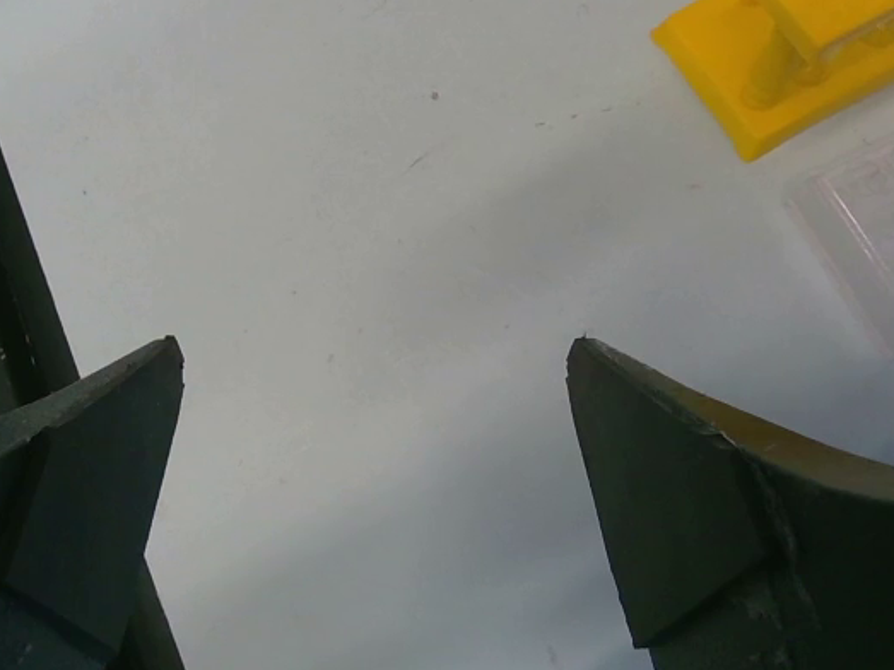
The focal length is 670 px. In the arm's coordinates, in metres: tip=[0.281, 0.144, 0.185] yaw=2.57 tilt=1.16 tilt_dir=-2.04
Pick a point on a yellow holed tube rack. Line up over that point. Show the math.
Yellow holed tube rack: at (809, 33)
Where the gripper would land: (469, 407)
Gap right in the picture ≈ 0.128 m
Gap up in the picture ≈ 0.111 m
Picture right, in the arm's axes = (cos(yaw), sin(yaw)) = (cos(2.57), sin(2.57)) = (-0.841, 0.541)
Picture up, in the arm's axes = (-sin(yaw), cos(yaw)) = (-0.541, -0.841)
Move = gap right × picture right + gap up × picture up = 0.128 × (-0.841, 0.541) + 0.111 × (-0.541, -0.841) = (-0.168, -0.024) m
Target = tip + move = (0.281, 0.144) + (-0.168, -0.024) = (0.113, 0.120) m
Distance to move = √((-0.168)² + (-0.024)²) = 0.170 m
Already lined up (within 0.02 m)? 0.170 ≥ 0.02, so no
